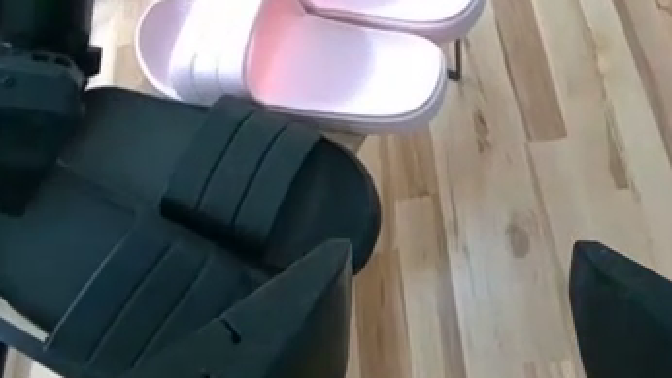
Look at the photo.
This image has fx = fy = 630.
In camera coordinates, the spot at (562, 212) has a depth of 22.6 inches.
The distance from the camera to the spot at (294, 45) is 19.0 inches.
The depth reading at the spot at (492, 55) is 26.3 inches.
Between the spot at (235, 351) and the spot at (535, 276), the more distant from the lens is the spot at (535, 276).
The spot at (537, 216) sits 22.7 inches from the camera.
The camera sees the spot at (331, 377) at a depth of 3.6 inches.
